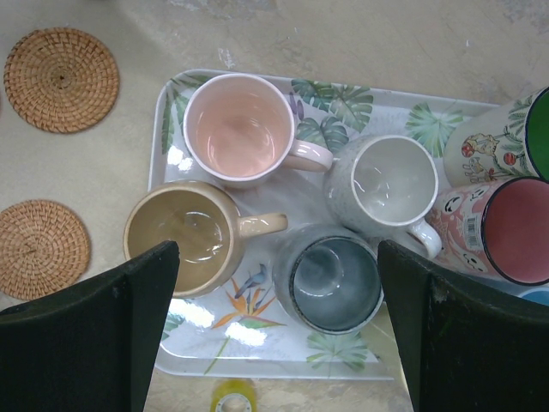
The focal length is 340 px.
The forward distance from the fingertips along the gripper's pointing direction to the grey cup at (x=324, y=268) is 9 cm.
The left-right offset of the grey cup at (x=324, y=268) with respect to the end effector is 5 cm to the right.
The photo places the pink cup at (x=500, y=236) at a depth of 33 cm.
